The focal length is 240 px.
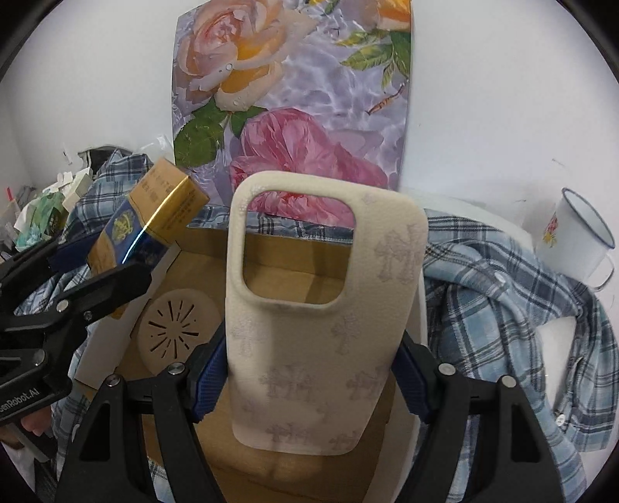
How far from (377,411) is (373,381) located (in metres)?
0.07

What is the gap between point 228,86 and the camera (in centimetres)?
20.3

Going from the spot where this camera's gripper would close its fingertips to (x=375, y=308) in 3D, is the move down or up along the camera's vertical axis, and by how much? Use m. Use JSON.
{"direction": "up", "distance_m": 0.018}

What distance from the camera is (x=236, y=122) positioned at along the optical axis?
224mm

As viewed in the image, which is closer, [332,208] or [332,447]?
[332,447]

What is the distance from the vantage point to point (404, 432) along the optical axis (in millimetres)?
98

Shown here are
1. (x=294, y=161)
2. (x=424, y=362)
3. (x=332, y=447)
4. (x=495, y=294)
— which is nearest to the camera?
(x=424, y=362)

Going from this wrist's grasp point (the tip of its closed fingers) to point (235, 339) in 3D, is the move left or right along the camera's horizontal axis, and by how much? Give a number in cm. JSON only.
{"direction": "left", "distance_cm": 3.0}

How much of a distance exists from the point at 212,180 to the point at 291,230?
0.13 meters

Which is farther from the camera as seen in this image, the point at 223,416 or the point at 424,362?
the point at 223,416

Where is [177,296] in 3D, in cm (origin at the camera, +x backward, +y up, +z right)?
(-18.0, -3.3, -11.3)

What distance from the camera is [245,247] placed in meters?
0.20

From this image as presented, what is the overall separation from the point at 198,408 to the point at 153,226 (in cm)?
8.2

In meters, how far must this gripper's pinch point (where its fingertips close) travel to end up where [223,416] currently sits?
0.10

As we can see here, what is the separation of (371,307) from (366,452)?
0.11 metres

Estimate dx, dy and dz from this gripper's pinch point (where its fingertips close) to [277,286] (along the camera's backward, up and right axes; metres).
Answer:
(-0.073, 0.013, -0.028)

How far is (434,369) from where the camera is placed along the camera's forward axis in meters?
0.07

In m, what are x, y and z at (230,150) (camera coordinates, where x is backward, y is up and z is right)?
(-0.245, 0.125, -0.091)

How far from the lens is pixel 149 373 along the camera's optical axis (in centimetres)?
15.0

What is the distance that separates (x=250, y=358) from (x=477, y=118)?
1.101 feet

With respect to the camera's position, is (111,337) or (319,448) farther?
(111,337)

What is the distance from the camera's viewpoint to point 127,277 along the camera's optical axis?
0.283ft

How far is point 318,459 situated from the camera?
0.11 m

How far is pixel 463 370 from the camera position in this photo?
0.13 metres

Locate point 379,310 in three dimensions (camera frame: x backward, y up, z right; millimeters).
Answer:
(-84, -19, 26)

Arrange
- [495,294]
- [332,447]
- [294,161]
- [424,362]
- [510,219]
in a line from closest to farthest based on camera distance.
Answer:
[424,362], [332,447], [495,294], [294,161], [510,219]

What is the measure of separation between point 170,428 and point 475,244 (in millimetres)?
239
